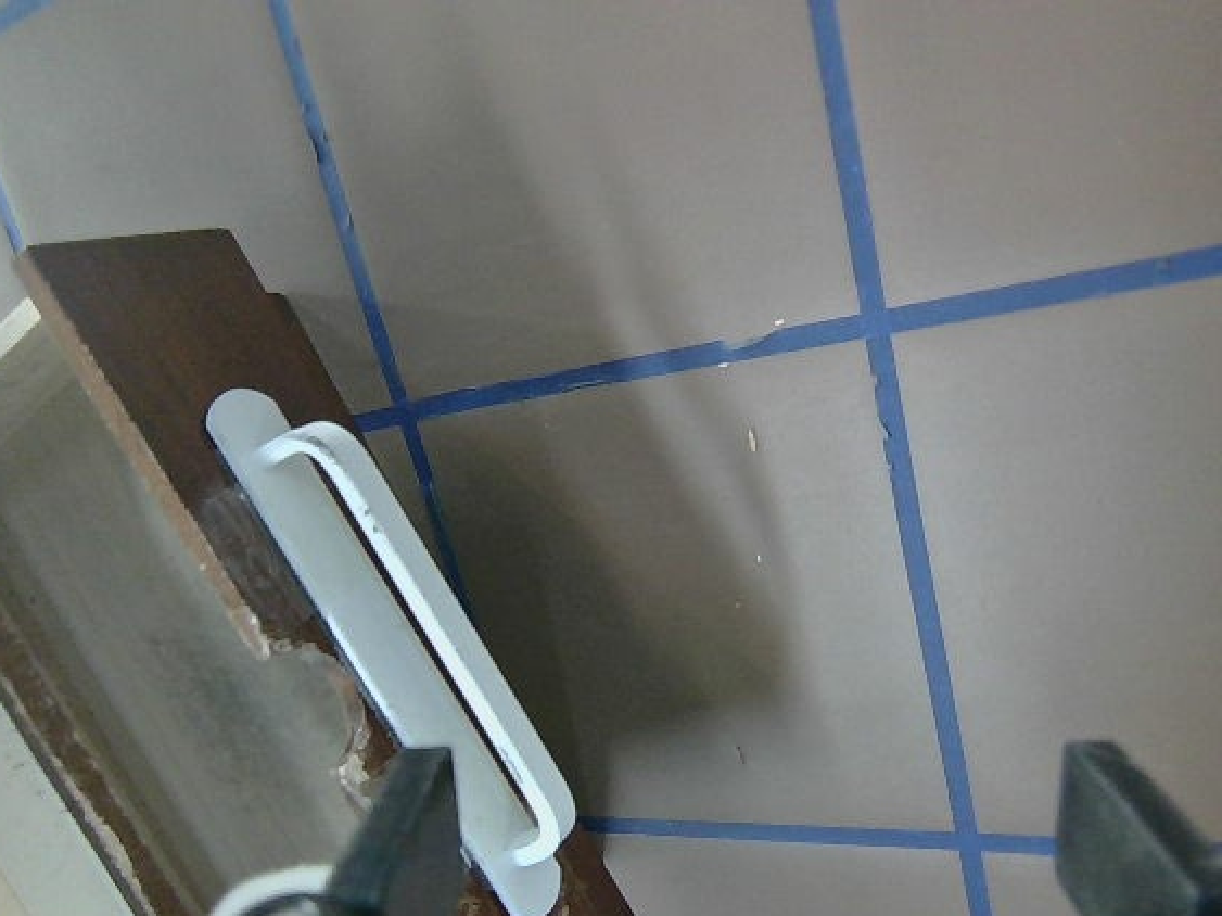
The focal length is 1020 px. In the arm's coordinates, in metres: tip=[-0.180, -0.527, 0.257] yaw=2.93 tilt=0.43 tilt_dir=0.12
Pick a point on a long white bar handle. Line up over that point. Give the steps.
Long white bar handle: at (508, 845)
Where the gripper would land: (1000, 403)
Gap right in the picture ≈ -0.130 m
Gap up in the picture ≈ -0.129 m
Picture right, in the arm's axes = (cos(yaw), sin(yaw)) = (cos(2.93), sin(2.93)) = (-0.978, 0.210)
Picture up, in the arm's axes = (-sin(yaw), cos(yaw)) = (-0.210, -0.978)
Move = gap right · picture right + gap up · picture up = -0.130 · (-0.978, 0.210) + (-0.129) · (-0.210, -0.978) = (0.154, 0.099) m
Goal = tip + move = (-0.180, -0.527) + (0.154, 0.099) = (-0.026, -0.428) m
Distance to move = √(0.154² + 0.099²) = 0.183 m
Lined up already (within 0.02 m)? 0.183 ≥ 0.02, so no
